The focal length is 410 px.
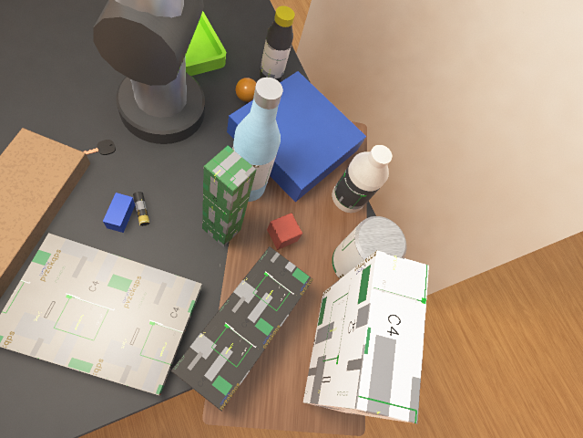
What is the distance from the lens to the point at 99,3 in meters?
0.732

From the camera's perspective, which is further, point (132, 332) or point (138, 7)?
point (132, 332)

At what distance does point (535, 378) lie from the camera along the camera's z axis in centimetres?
129.9

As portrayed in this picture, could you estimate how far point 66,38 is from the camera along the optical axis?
689 millimetres

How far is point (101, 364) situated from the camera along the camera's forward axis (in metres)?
0.492

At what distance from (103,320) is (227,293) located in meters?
0.162

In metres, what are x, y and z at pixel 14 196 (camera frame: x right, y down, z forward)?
(-0.370, -0.030, 0.541)

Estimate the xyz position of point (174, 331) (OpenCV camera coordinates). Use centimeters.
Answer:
(-15.1, 14.5, 52.3)

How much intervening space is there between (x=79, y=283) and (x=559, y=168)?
0.760m

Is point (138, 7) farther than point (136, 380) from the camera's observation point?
No

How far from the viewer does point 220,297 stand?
575 mm

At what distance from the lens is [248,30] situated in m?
0.781

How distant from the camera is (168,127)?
0.625m

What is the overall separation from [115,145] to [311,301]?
0.387 m

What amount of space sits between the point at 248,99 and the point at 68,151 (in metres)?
0.289

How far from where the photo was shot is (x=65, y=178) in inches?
22.22

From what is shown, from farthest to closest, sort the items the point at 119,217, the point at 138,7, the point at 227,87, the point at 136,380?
the point at 227,87
the point at 119,217
the point at 136,380
the point at 138,7

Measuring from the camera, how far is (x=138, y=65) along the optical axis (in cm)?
50.6

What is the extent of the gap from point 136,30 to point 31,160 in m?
0.252

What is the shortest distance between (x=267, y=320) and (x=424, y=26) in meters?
0.718

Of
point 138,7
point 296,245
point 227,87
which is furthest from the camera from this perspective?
point 227,87

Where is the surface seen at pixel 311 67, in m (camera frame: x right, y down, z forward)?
(0.070, -0.515, 1.376)
